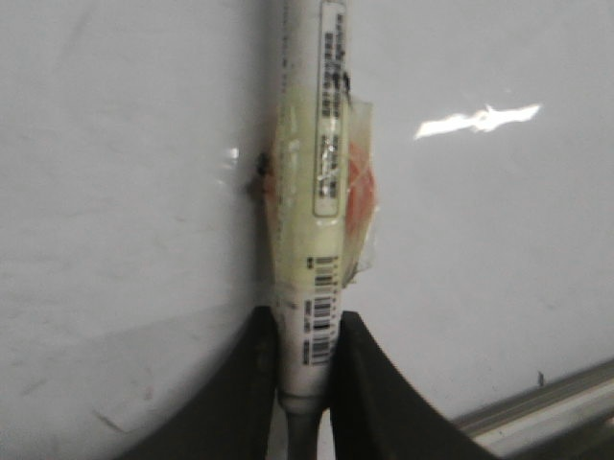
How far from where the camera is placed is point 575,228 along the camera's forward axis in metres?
0.17

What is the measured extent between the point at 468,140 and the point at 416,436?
103 millimetres

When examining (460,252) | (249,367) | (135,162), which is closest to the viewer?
(249,367)

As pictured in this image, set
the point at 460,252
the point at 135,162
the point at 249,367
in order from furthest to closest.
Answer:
1. the point at 460,252
2. the point at 135,162
3. the point at 249,367

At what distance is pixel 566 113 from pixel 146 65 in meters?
0.13

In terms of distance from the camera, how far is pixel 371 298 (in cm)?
14.1

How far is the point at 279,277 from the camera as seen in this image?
0.337 feet

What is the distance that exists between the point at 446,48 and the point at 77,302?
12.0 centimetres

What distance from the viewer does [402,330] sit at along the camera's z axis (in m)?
0.15

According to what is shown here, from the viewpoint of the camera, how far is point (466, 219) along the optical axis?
151 millimetres

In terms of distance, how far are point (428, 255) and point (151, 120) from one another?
8.9cm

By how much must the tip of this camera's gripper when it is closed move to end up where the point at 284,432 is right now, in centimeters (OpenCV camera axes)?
(-0.6, 2.6, 1.0)

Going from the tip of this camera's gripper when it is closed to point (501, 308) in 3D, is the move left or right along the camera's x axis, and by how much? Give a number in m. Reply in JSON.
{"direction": "right", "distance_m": 0.066}

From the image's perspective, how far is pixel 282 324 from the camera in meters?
0.10

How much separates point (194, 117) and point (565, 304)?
14.5 centimetres

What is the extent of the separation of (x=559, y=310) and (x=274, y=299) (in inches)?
4.68

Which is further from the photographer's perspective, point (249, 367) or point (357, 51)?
point (357, 51)

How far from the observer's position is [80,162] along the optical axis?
10.7 cm

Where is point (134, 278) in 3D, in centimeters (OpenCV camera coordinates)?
(-4.2, 1.6, 11.5)

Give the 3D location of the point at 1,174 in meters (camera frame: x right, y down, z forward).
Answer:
(-0.065, -0.008, 0.102)

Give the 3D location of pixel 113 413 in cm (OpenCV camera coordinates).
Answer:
(-4.8, 5.0, 11.7)

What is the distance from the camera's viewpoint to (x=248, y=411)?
0.239ft

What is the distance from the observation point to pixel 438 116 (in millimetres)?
142

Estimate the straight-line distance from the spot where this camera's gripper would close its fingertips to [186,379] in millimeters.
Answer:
34

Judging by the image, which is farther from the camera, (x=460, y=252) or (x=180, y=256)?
(x=460, y=252)

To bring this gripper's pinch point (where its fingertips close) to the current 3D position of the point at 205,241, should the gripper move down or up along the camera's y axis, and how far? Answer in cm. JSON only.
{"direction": "up", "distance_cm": 2.5}
